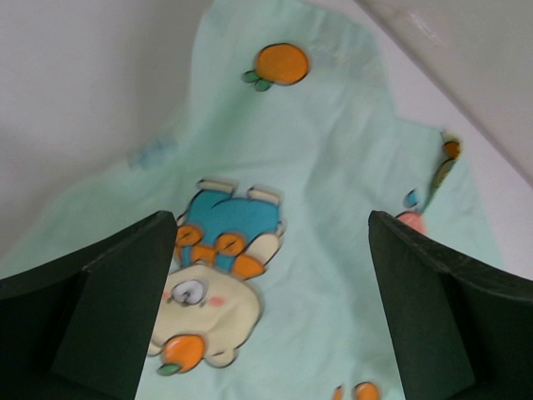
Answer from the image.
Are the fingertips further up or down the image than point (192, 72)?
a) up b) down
b)
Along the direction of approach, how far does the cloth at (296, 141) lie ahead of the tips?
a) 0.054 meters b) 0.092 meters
b)
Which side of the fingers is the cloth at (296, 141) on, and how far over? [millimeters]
Right: 15 millimeters.
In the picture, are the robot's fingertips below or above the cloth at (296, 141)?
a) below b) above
a)
